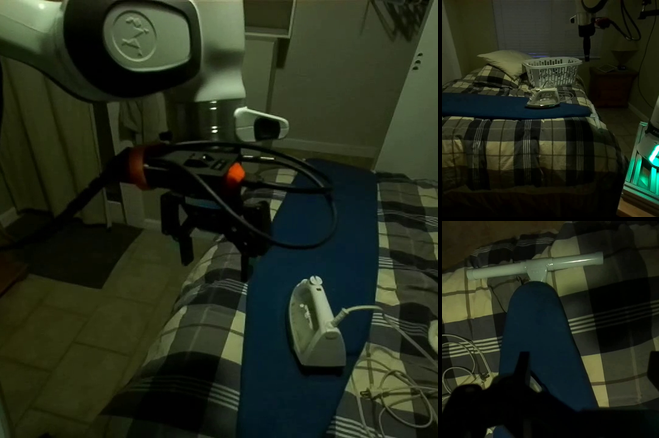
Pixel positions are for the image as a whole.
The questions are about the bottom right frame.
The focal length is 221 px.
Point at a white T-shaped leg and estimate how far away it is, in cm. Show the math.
Location: (535, 267)
Endpoints: (468, 279), (602, 263)
Size in pixels = sqrt((602 - 468)^2 + (279 - 263)^2) = 135 px
True size: about 34.5 cm
Distance from the camera = focal length * true size / size in pixels = 221 * 34.5 / 135 = 56.5 cm
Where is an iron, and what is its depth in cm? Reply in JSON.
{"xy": [535, 384], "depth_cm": 55.9}
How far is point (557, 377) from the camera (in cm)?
55.8
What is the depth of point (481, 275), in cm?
57.1
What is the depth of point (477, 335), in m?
0.58
